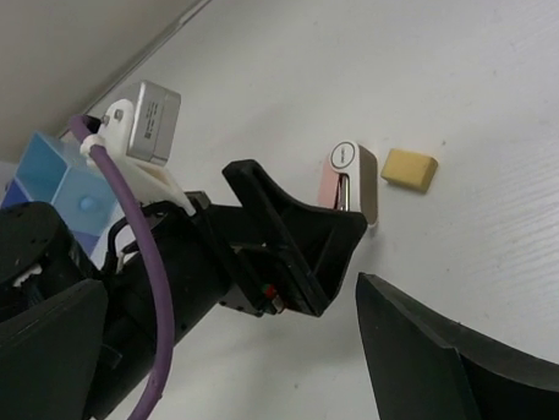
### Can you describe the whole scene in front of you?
A black robot arm with a purple cable and a silver camera module reaches over a pale tabletop. Near its gripper are a small rounded beige and pink object and a small yellow block. A light blue container is partly visible behind the arm on the left, and dark gripper fingers show at the bottom edge.

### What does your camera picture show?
It shows a black robot arm with its gripper by a small beige and pink object and a yellow block on a pale tabletop.

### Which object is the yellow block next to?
The yellow block is next to the small rounded beige and pink object.

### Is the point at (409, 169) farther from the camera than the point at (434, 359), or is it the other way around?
the point at (409, 169)

